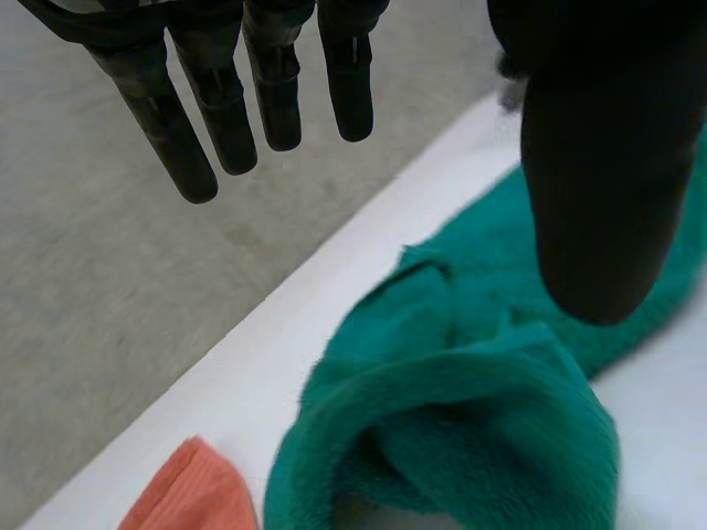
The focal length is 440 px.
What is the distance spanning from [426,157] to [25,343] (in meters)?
0.709

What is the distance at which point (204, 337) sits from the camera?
68.1 cm

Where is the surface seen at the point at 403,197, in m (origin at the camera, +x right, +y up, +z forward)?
(0.080, 0.117, 0.707)

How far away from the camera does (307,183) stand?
767 mm

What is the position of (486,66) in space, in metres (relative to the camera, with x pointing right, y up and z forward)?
(0.301, 0.461, 0.982)

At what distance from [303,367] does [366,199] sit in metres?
0.463

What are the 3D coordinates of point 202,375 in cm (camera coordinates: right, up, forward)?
(-21.3, -15.1, 60.6)

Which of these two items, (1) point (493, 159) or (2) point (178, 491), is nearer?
(2) point (178, 491)

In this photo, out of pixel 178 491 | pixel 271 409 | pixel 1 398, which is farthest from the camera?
pixel 1 398

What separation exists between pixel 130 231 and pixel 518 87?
611 mm

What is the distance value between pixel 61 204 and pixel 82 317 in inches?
6.19

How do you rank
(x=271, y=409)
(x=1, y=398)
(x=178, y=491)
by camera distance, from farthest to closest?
(x=1, y=398)
(x=271, y=409)
(x=178, y=491)

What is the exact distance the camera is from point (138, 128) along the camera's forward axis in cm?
63.4

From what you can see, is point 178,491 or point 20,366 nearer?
point 178,491

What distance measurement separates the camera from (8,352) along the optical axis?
559 millimetres

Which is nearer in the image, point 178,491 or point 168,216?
point 178,491

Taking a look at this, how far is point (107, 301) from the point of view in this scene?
2.017 ft

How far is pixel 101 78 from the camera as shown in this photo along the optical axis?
61.0 cm

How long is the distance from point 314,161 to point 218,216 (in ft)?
0.653

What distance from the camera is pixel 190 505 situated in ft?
1.008

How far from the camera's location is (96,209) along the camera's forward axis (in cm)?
60.8

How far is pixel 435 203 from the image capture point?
0.574 metres

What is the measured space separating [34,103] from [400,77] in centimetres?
61.6
